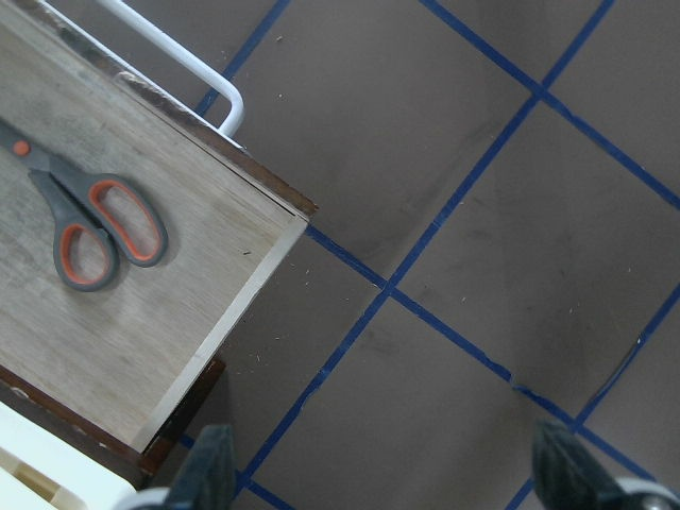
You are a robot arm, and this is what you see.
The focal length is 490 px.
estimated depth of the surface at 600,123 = 474 millimeters.
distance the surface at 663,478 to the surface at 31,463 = 566 millimeters.
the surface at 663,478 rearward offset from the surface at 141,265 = 168 millimeters.
